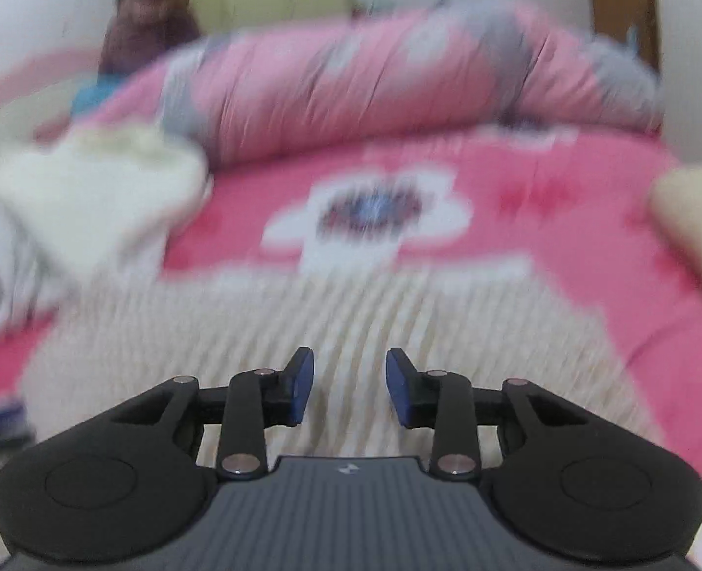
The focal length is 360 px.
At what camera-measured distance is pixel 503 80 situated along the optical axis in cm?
59.6

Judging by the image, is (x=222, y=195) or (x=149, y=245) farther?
(x=222, y=195)

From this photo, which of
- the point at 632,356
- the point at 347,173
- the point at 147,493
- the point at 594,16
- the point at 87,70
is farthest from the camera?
the point at 594,16

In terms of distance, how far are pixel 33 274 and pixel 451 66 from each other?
0.742 metres

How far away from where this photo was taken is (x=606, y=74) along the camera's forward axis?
56.6 centimetres

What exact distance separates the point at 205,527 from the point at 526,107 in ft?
2.694

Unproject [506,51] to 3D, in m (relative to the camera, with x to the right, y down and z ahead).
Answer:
(0.308, -0.455, 0.567)

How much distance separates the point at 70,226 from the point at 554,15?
2903mm

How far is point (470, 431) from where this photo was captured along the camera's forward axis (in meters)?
0.069

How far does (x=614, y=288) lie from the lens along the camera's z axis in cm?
26.2

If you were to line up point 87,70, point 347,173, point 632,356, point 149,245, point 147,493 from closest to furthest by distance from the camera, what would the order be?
1. point 147,493
2. point 632,356
3. point 149,245
4. point 347,173
5. point 87,70

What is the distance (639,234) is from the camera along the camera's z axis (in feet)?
1.046

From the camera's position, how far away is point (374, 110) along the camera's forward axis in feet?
1.956

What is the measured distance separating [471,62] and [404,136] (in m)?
0.200

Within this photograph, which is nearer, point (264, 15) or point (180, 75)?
point (180, 75)

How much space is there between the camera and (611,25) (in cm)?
140.6

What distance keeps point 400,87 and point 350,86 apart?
88 millimetres

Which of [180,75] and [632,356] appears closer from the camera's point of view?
[632,356]

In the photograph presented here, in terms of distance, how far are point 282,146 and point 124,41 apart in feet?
2.339

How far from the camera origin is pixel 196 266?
1.330 ft

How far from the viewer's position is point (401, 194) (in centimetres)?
46.3

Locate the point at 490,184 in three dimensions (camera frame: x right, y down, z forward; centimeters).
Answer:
(18.9, -13.6, 45.9)

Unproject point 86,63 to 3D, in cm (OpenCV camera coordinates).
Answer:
(-126.9, -105.7, 117.6)
